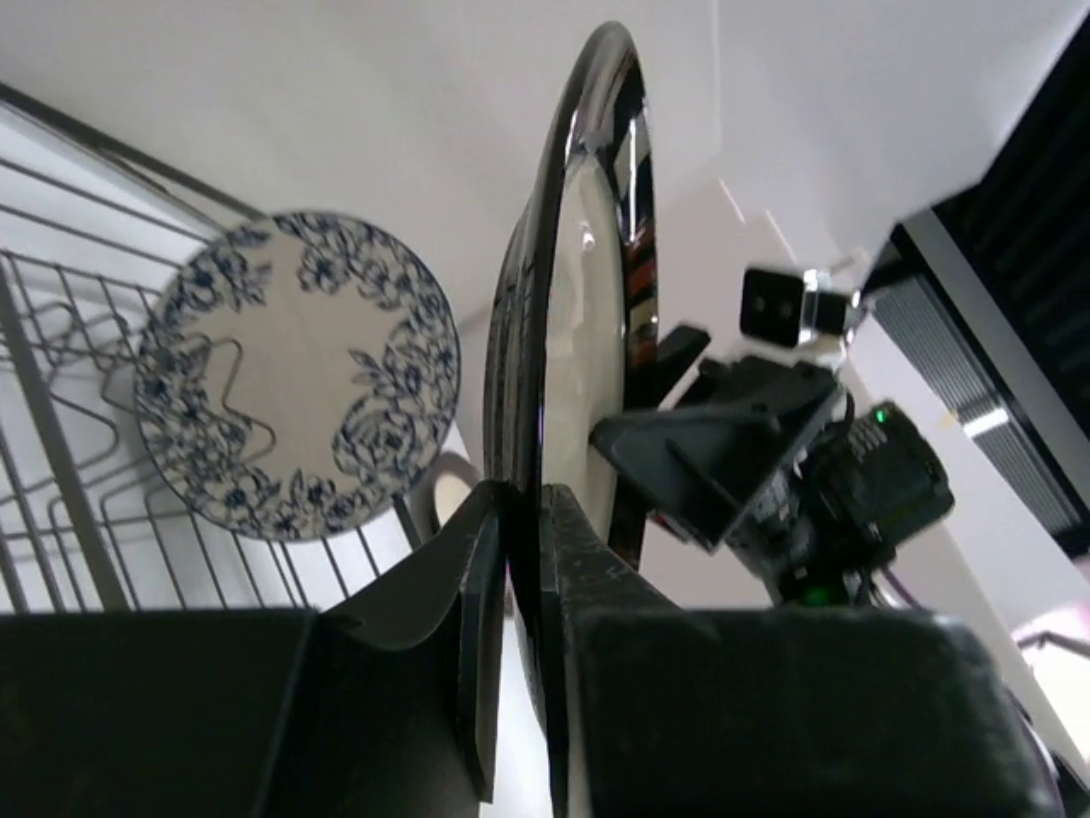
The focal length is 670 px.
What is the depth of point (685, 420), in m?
0.278
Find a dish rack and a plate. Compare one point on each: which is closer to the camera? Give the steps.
Dish rack: at (99, 222), depth ≈ 49.7 cm
Plate: at (300, 358), depth ≈ 41.1 cm
Depths: 41.1 < 49.7
Closer to the camera: plate
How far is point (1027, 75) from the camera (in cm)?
124.0
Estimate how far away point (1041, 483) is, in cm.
261.7
